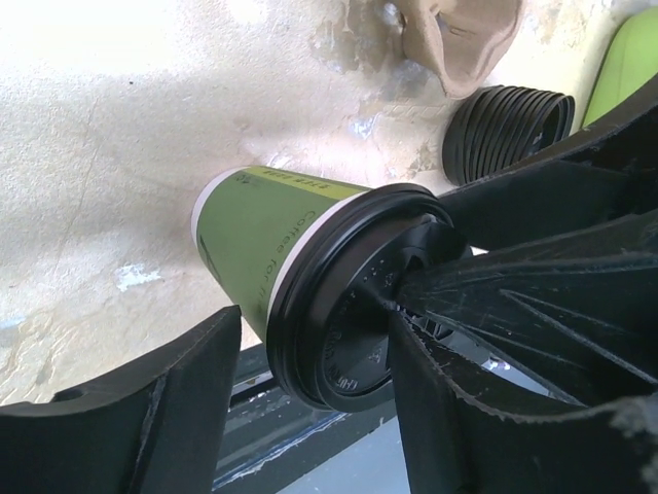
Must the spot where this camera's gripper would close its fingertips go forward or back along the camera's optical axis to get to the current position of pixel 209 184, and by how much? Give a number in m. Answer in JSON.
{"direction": "forward", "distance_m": 0.056}

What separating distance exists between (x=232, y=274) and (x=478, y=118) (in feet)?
0.747

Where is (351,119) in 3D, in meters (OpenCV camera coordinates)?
(0.010, -0.081, 0.250)

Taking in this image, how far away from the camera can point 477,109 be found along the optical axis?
29.9 centimetres

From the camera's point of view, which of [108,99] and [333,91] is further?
[333,91]

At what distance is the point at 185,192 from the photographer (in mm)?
199

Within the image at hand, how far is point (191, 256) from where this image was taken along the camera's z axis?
0.701 feet

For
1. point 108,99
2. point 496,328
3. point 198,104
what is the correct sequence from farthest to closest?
point 198,104
point 108,99
point 496,328

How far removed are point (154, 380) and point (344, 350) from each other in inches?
2.43

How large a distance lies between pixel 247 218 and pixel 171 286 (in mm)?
81

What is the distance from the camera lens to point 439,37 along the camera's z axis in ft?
0.705

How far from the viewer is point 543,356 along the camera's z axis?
0.131 metres

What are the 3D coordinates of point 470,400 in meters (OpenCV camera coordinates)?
(0.023, 0.026, 0.069)

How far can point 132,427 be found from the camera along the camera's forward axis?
68 millimetres

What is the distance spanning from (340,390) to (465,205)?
0.300 feet

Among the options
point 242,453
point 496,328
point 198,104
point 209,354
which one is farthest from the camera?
point 242,453

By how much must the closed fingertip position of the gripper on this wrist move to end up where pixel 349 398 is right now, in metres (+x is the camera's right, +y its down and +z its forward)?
(0.013, 0.027, -0.008)

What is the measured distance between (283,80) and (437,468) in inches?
7.61

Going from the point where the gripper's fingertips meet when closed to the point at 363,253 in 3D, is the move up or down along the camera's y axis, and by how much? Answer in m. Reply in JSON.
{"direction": "up", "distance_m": 0.023}

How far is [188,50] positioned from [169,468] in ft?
0.548

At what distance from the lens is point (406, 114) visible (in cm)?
28.0

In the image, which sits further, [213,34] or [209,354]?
[213,34]

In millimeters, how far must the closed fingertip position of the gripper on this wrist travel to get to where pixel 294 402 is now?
189

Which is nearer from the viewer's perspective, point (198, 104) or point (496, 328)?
point (496, 328)

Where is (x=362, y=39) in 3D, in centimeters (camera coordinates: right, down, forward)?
(1.6, -12.4, 23.4)

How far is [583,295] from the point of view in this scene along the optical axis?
11.1cm

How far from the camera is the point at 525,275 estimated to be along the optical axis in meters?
0.117
